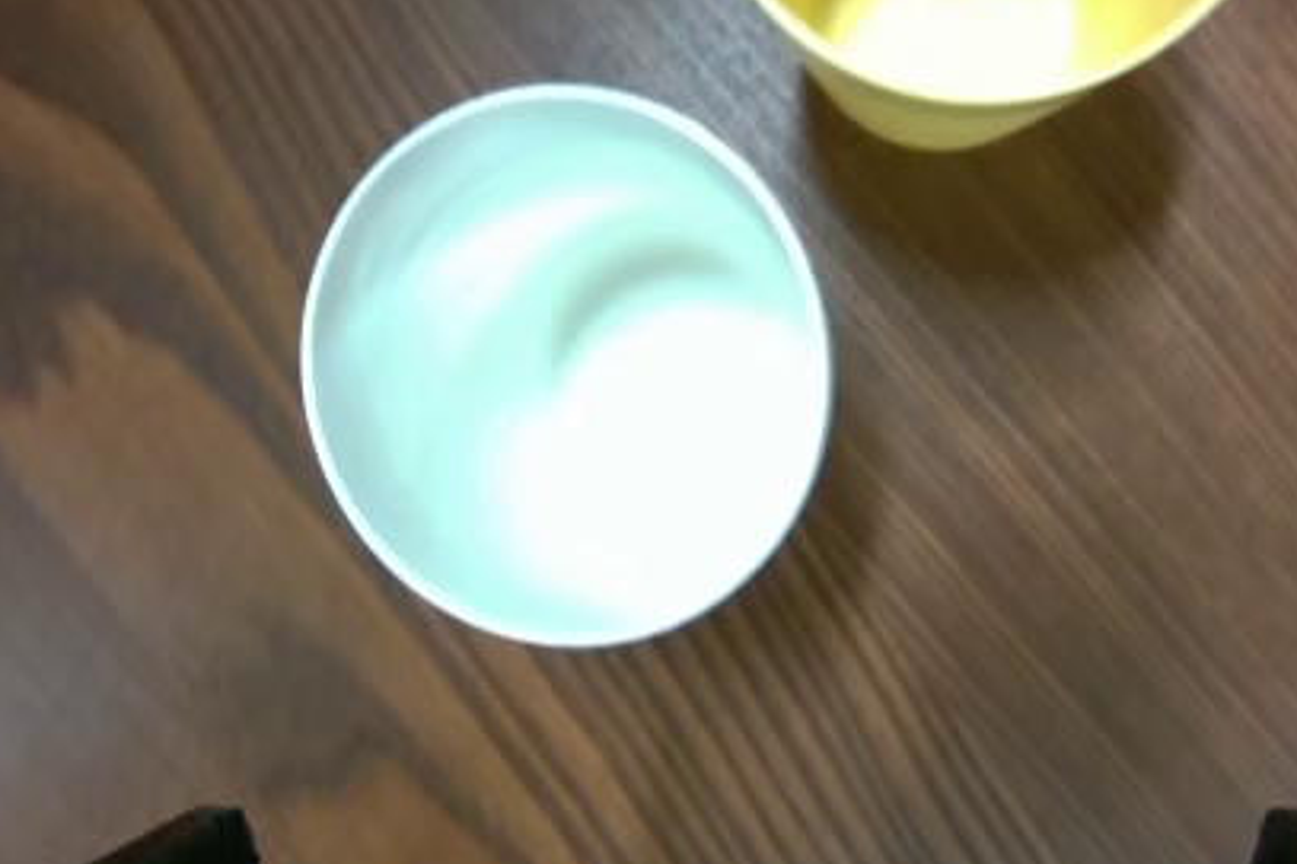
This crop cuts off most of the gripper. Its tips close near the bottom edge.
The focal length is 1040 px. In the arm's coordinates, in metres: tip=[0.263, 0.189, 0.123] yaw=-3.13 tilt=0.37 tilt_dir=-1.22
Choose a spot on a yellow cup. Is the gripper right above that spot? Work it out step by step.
Yellow cup: pixel (963, 17)
Going straight down, the gripper lands at: (832, 581)
Gap right in the picture ≈ 0.025 m
Gap up in the picture ≈ 0.120 m
Picture right, in the arm's axes = (cos(yaw), sin(yaw)) = (cos(-3.13), sin(-3.13)) = (-1.000, -0.012)
Picture up, in the arm's axes = (-sin(yaw), cos(yaw)) = (0.012, -1.000)
Move = gap right × picture right + gap up × picture up = 0.025 × (-1.000, -0.012) + 0.120 × (0.012, -1.000) = (-0.024, -0.120) m
Target = tip + move = (0.263, 0.189) + (-0.024, -0.120) = (0.239, 0.069) m
Distance to move = √((-0.024)² + (-0.120)²) = 0.122 m
Lined up (within 0.02 m)? 0.122 ≥ 0.02, so no
